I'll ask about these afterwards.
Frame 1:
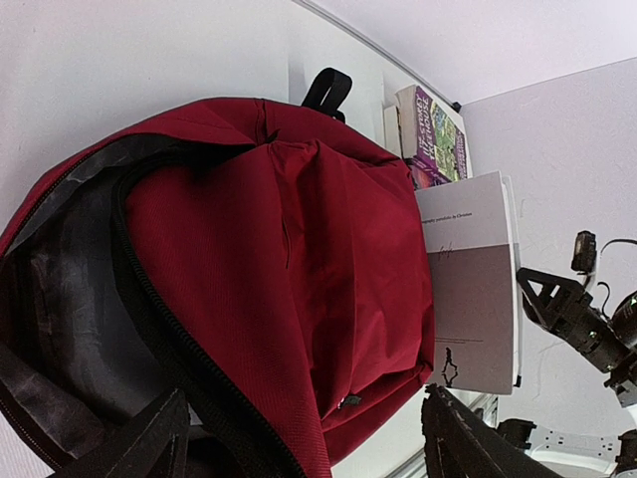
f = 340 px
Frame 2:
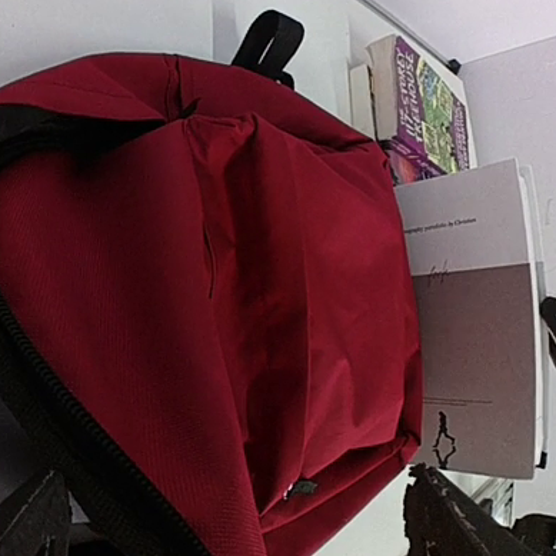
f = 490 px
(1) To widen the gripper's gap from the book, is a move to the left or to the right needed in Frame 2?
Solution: Left.
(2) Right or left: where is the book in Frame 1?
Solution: Right.
